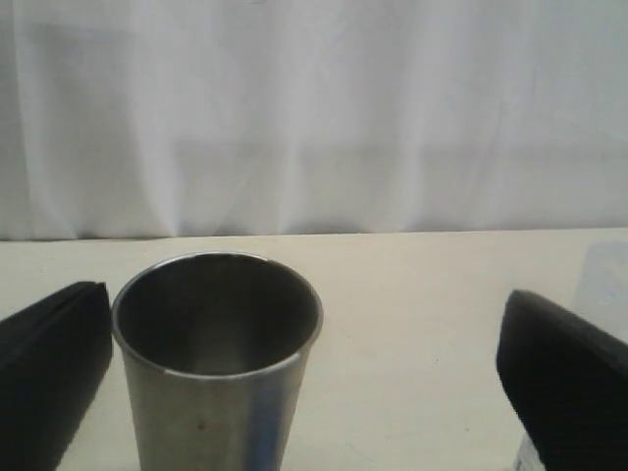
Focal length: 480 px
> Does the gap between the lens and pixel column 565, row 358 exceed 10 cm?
no
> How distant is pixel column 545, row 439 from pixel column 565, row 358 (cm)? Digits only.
1.6
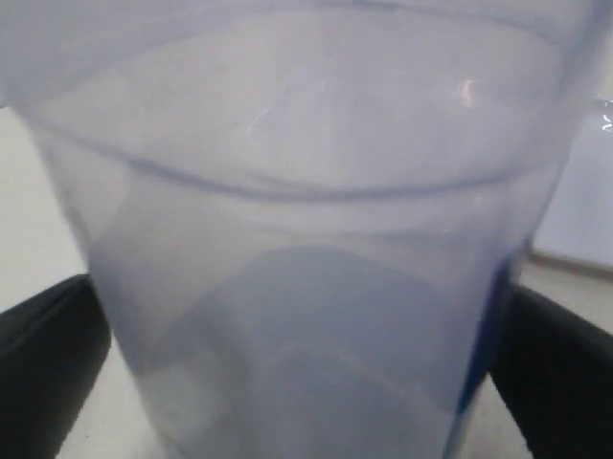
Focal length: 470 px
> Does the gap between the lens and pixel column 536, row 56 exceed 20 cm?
yes
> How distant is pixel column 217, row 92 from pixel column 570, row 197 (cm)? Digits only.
23.9
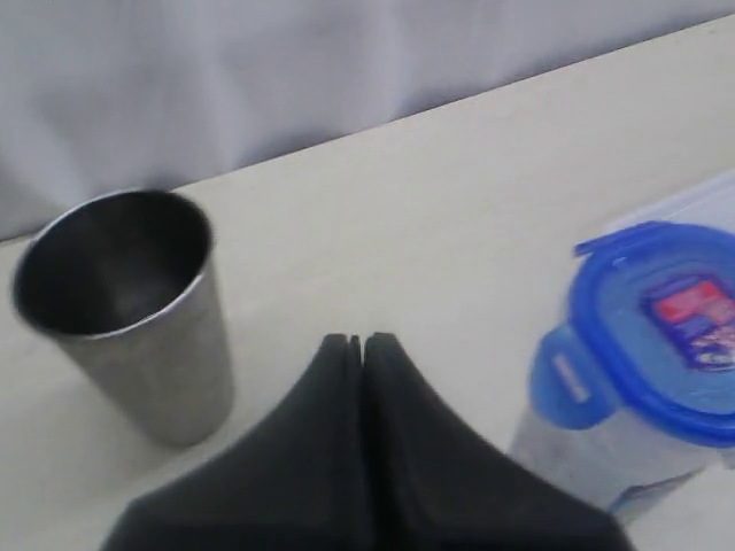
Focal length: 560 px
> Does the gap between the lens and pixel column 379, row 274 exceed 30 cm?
yes
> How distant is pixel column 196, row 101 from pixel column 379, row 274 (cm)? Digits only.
20.5
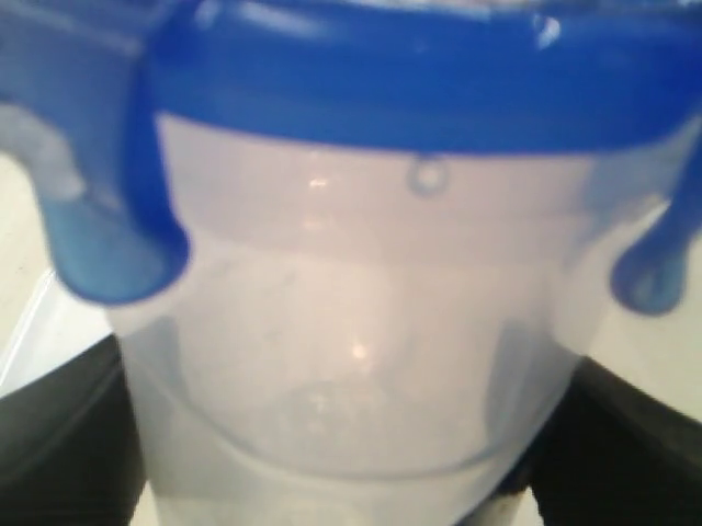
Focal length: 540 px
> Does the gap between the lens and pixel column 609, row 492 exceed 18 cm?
no
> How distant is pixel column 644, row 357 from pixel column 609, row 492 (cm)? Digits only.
18.5
